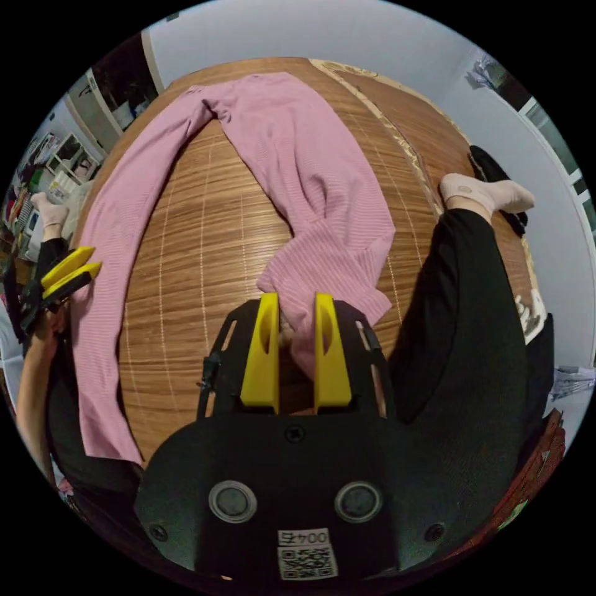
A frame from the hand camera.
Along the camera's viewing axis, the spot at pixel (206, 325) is 200 mm out.
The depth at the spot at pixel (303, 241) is 198 mm.
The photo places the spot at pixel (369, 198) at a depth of 225 mm.
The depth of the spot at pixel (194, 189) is 218 mm.
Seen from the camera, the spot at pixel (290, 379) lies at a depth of 198 mm.
